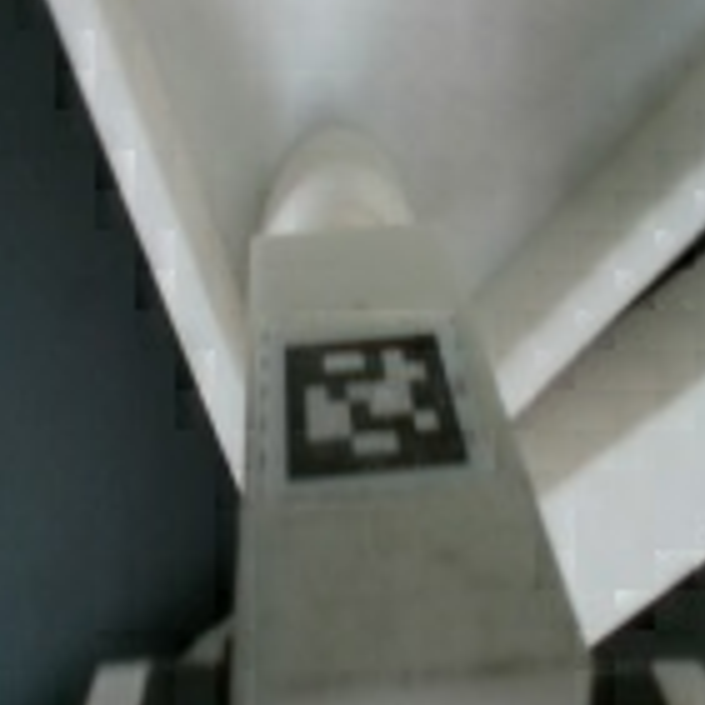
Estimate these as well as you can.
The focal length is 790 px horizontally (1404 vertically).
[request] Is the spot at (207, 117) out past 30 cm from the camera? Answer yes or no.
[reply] No.
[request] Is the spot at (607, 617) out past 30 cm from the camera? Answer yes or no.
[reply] No.
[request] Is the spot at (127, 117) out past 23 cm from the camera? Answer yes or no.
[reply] No.
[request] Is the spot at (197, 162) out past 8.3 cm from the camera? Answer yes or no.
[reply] Yes.
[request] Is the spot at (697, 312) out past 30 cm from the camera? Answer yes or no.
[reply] No.
